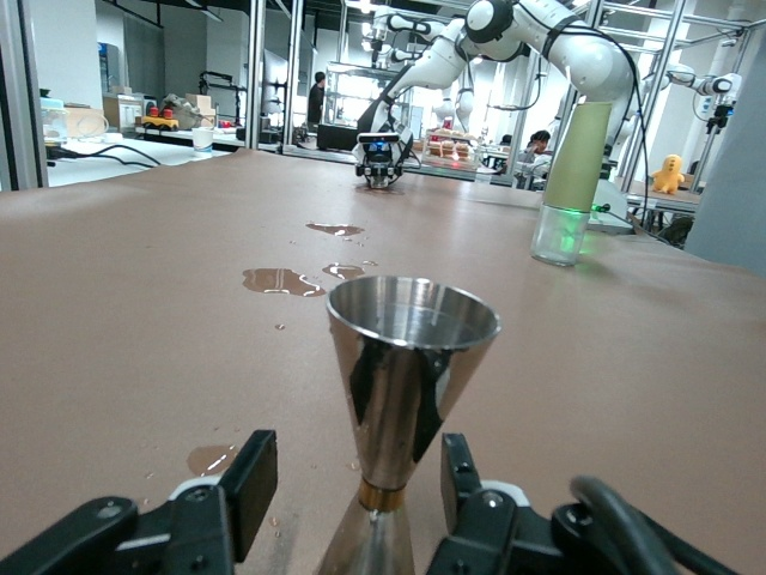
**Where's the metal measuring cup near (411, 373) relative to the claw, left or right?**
Confirmed: right.

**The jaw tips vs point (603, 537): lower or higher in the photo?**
The jaw tips are higher in the photo.

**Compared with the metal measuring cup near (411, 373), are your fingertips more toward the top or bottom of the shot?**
The fingertips are nearer the bottom of the shot than the metal measuring cup near (411, 373).

